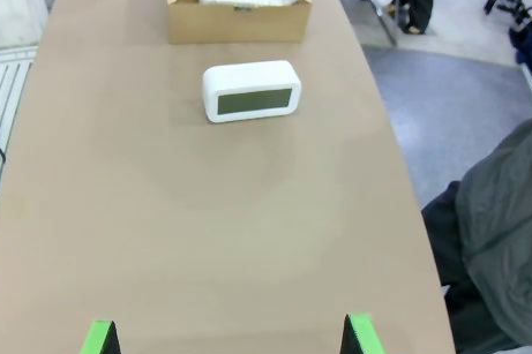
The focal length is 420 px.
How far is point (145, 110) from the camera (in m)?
0.618
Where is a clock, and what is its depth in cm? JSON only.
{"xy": [253, 90], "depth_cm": 56.6}
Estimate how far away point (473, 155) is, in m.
1.802
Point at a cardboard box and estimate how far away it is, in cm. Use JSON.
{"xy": [194, 22], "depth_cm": 65.9}
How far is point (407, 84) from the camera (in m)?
1.989
